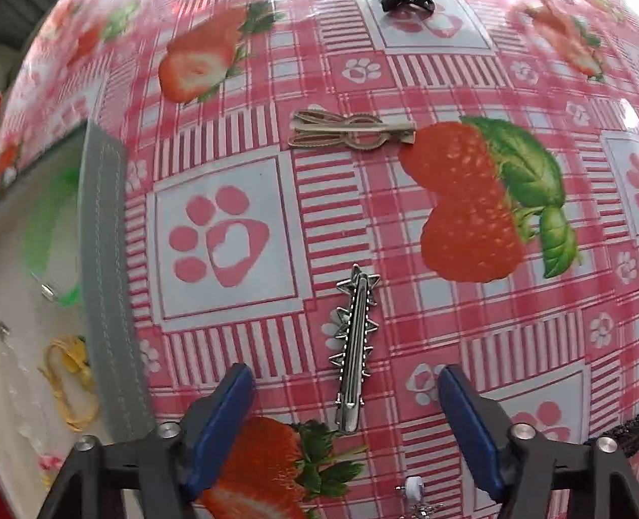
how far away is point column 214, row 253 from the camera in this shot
13.0 cm
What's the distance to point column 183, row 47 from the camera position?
15.5 cm
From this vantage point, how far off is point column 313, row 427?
11.5 cm
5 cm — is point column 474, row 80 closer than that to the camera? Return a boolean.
false
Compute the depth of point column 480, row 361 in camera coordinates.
11.2 cm
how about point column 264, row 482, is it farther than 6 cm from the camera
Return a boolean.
true
